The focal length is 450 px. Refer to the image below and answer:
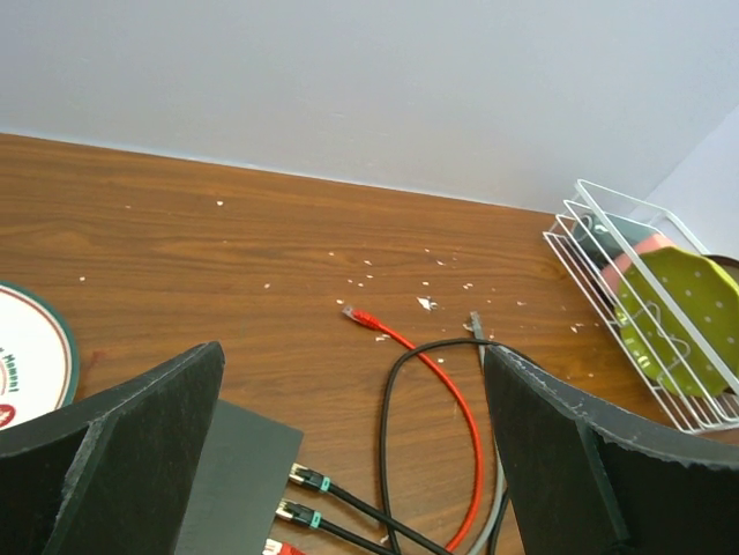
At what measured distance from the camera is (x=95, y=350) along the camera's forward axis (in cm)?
37.9

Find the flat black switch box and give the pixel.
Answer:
(225, 474)

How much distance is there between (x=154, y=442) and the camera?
4.01 inches

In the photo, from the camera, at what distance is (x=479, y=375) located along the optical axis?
523 mm

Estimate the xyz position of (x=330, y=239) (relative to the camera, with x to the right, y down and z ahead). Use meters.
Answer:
(-0.059, -0.053, 0.582)

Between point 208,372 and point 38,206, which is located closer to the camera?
point 208,372

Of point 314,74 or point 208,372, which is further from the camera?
point 314,74

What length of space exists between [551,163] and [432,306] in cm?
38.6

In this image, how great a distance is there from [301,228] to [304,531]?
349 mm

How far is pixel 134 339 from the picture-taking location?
39.8cm

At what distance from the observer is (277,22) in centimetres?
49.3

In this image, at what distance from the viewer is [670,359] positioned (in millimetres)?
581

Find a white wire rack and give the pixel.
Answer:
(647,312)

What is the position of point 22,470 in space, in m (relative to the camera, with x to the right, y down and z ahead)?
(-0.051, 0.027, 0.064)

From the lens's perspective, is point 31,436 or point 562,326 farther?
point 562,326

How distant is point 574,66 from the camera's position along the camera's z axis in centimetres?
63.5

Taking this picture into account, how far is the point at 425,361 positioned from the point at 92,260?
1.166ft

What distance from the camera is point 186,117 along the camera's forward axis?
0.546 m

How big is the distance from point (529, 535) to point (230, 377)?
1.143ft
